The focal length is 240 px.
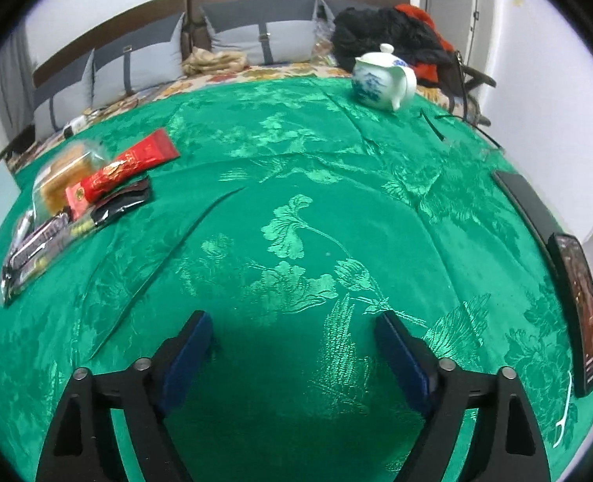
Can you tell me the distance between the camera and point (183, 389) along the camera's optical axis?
0.068 metres

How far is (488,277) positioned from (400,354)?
0.349 feet

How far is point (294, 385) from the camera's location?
0.096m

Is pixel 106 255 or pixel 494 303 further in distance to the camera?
pixel 106 255

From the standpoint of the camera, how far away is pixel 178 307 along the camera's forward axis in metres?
0.120

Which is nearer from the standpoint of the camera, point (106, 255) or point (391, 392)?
point (391, 392)

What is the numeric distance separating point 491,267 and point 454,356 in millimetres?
80

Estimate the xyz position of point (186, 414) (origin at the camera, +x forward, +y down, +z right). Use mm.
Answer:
(84, 81, -52)

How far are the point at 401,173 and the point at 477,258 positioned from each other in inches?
3.96

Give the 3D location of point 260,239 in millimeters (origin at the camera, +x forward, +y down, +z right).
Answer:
(150, -1, -22)

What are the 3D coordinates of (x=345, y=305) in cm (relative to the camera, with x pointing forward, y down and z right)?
(12.2, 3.4, 2.6)

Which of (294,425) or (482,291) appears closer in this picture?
(294,425)

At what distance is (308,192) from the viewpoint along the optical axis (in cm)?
17.8

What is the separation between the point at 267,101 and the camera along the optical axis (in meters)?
0.324

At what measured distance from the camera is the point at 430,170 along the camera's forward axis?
0.206 meters

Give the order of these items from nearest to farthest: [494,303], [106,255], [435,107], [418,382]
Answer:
[418,382] → [494,303] → [106,255] → [435,107]

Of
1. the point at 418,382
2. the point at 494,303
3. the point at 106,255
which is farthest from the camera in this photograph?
the point at 106,255

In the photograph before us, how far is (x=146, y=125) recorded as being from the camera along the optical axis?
11.94 inches

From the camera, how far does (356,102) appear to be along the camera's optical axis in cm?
32.8

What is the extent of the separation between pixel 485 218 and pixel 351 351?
0.560ft

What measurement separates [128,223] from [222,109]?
23.9 cm

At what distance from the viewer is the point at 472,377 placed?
0.056 m

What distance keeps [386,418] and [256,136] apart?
26.3 cm
